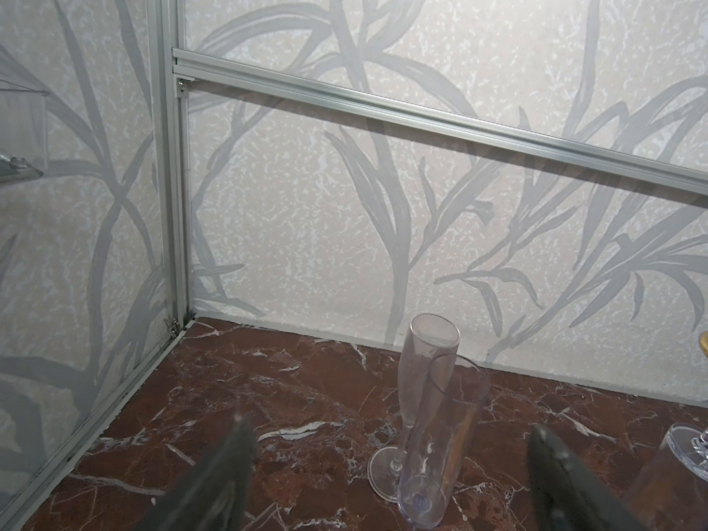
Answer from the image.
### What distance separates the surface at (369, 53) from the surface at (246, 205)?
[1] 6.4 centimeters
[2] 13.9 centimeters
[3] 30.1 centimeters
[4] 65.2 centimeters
3

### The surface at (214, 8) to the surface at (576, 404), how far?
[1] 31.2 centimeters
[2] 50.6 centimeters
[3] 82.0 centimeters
3

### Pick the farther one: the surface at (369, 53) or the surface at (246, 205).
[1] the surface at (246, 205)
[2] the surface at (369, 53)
1

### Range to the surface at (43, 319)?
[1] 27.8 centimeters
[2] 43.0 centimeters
2

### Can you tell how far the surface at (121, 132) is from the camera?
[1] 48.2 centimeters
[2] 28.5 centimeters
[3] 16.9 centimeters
1

